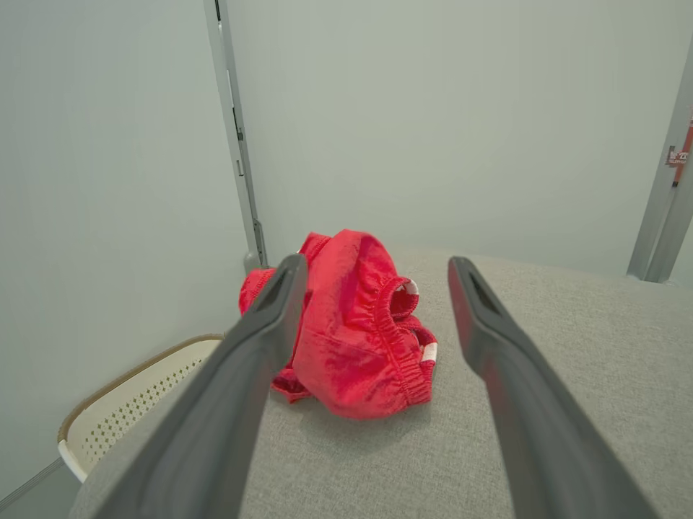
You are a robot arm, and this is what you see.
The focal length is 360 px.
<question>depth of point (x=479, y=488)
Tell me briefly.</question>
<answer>I'd estimate 0.221 meters.</answer>
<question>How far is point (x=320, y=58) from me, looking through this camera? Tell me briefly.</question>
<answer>Its depth is about 0.790 meters.</answer>
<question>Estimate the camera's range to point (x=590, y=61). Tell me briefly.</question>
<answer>Approximately 0.571 meters.</answer>
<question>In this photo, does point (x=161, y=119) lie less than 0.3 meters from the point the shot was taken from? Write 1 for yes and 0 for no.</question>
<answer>0</answer>
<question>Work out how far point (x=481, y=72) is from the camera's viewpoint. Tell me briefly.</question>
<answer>Around 0.656 meters.</answer>
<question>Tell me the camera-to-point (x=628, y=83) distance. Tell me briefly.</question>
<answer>I'd say 0.561 meters.</answer>
